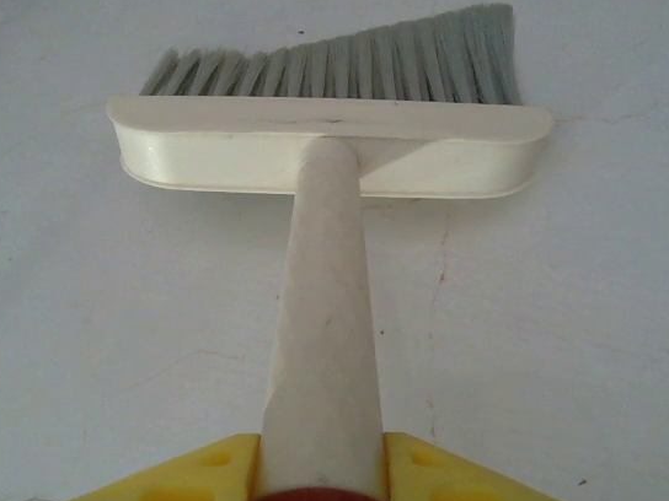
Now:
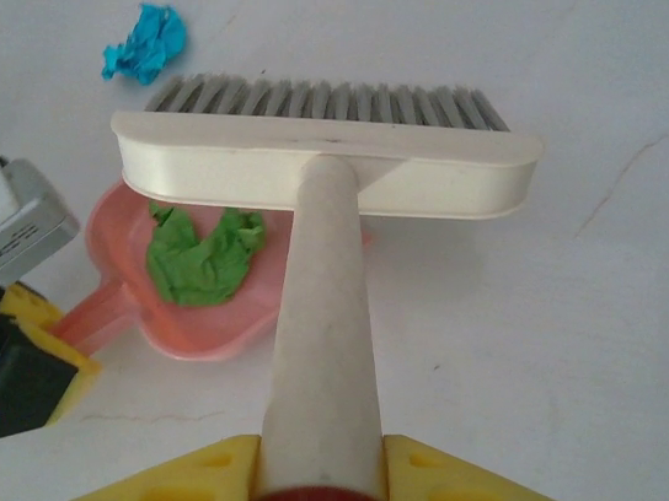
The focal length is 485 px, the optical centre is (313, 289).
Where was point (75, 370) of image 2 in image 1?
moved
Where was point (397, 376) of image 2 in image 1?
hidden
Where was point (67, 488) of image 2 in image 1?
out of view
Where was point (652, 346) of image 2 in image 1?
out of view
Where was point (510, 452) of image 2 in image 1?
out of view
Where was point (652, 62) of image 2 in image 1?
out of view
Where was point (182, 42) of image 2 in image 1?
out of view
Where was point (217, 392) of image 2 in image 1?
hidden
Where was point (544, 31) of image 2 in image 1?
out of view
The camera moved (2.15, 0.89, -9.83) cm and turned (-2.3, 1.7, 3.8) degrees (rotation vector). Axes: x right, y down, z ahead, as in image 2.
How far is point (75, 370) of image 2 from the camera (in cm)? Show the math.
In image 1: it moved, so can't triangulate
Depth by eye ≈ 23.8 cm
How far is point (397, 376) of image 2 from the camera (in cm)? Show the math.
In image 1: hidden, so can't triangulate
Depth by eye ≈ 26.6 cm
